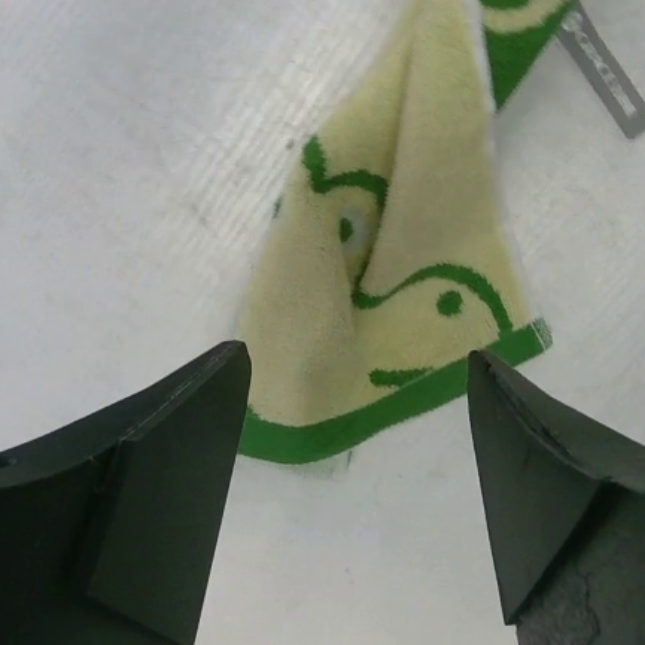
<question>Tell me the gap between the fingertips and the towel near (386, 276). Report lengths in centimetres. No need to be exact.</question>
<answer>9 cm.</answer>
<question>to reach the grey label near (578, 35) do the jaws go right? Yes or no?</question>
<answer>Yes.</answer>
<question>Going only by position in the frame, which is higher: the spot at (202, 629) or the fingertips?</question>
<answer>The fingertips.</answer>
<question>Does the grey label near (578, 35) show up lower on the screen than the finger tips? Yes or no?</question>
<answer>No.</answer>
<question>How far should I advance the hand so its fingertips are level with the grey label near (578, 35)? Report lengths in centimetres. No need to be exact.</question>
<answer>14 cm.</answer>
